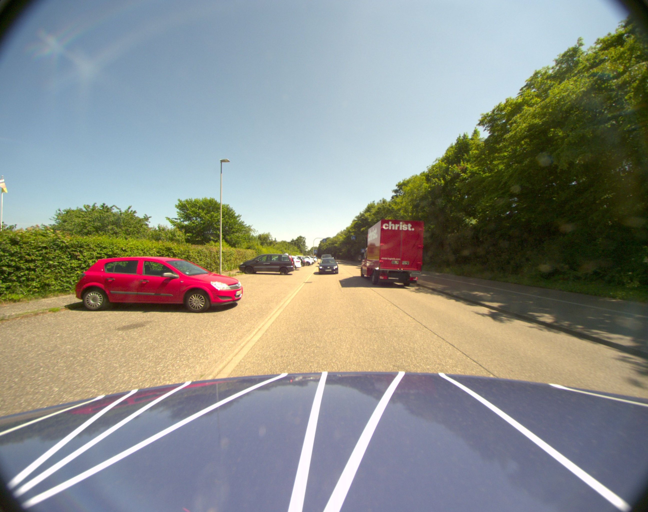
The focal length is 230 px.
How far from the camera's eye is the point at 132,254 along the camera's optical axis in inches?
385

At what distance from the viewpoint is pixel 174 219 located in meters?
30.1

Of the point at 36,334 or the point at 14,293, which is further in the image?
the point at 14,293

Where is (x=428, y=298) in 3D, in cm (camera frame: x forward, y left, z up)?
(1017, -462, -177)

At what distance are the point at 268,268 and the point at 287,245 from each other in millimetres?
44583

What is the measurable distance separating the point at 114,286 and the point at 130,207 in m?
23.0

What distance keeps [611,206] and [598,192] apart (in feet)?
4.71

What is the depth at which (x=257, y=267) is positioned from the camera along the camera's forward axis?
735 inches

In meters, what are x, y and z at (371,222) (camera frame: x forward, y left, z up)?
(44.61, -9.10, 7.14)

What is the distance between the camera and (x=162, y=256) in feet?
38.5

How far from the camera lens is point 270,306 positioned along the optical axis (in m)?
7.77

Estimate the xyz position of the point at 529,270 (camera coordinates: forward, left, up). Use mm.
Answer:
(11298, -10153, -593)

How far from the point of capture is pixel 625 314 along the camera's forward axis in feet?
21.2

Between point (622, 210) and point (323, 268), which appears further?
point (323, 268)

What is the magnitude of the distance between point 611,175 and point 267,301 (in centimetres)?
1333

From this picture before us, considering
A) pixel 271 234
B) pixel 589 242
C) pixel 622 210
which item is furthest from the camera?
pixel 271 234

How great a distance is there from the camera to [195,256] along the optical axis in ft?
47.3

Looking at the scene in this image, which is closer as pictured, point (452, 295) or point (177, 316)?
point (177, 316)

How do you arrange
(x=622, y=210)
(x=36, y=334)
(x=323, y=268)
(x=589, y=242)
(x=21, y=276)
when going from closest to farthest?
1. (x=36, y=334)
2. (x=21, y=276)
3. (x=622, y=210)
4. (x=589, y=242)
5. (x=323, y=268)

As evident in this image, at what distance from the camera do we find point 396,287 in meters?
10.6

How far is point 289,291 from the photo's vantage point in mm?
11357

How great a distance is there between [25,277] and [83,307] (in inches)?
96.4

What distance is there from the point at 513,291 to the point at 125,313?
1517cm
